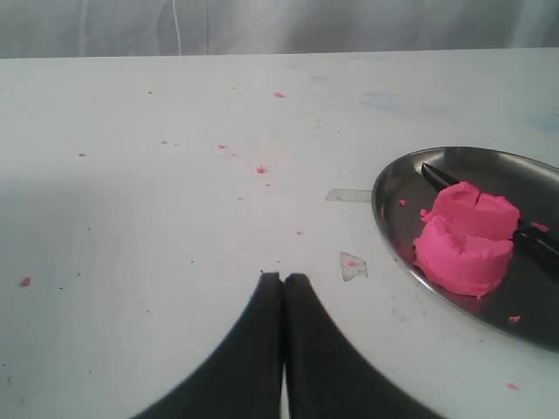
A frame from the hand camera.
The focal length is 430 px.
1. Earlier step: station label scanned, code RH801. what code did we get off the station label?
RH801
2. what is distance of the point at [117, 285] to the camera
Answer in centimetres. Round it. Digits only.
31
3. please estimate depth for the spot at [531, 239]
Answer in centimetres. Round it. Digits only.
38
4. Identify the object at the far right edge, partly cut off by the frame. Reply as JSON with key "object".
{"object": "dark round plate or shallow bowl"}
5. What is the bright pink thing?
It's a lump of soft, dough-like material, possibly modelling dough.
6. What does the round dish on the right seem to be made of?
It looks like dark plastic or coated metal, but the photo doesn't settle which.
